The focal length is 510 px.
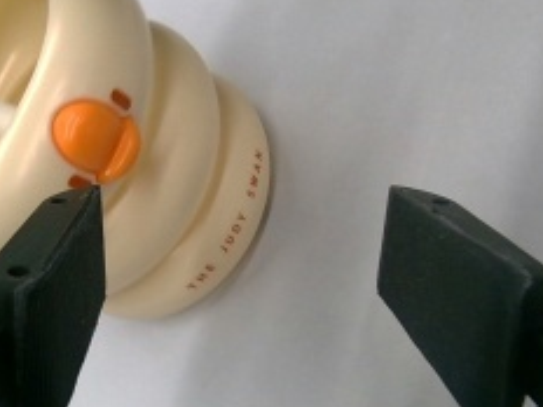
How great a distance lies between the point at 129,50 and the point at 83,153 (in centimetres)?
3.0

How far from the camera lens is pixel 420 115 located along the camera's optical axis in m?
0.173

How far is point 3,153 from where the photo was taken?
10.9 cm

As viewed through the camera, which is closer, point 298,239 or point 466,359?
point 466,359

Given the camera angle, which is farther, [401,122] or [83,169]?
[401,122]

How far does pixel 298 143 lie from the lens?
0.192m

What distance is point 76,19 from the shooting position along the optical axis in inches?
4.59

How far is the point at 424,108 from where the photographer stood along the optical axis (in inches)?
6.81

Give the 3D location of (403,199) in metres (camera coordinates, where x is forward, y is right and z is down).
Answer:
(0.100, 0.025, -0.001)

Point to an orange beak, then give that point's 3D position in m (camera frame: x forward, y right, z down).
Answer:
(97, 141), at (0.111, -0.040, -0.014)

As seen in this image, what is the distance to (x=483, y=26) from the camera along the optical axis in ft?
0.569

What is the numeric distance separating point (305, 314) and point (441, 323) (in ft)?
0.267

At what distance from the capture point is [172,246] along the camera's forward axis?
0.149 metres

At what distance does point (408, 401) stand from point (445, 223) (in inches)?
3.01

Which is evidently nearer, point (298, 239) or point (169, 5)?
point (298, 239)

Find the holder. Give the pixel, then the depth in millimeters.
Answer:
[66,125], 109 millimeters

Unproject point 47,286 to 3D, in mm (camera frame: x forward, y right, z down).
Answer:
(68, -32, 12)

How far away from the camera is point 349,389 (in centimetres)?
15.2

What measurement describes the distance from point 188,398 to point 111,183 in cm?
9.3
